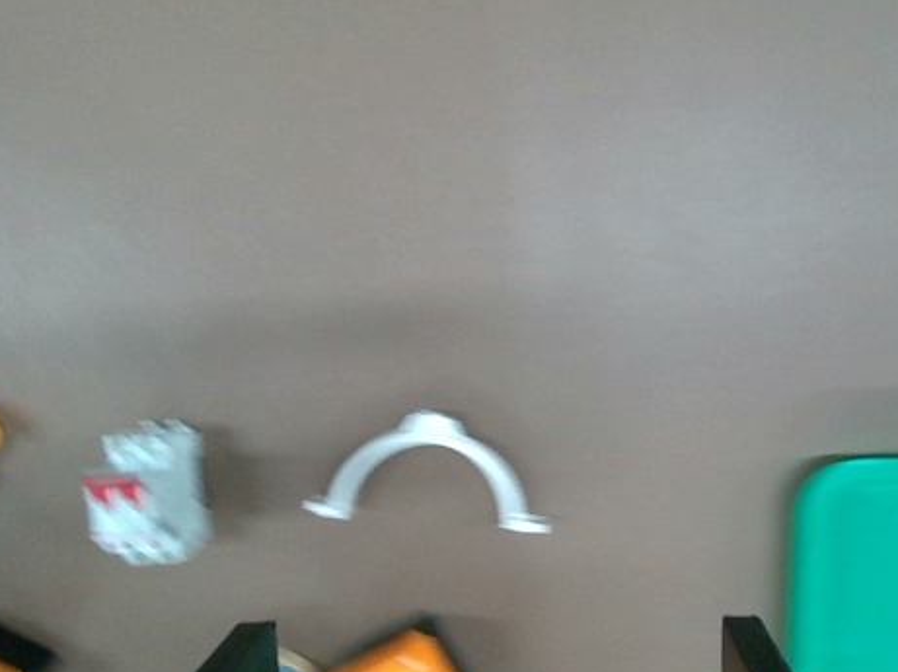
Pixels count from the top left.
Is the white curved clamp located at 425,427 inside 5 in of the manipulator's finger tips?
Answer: nope
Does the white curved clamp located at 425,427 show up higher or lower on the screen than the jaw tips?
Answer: higher
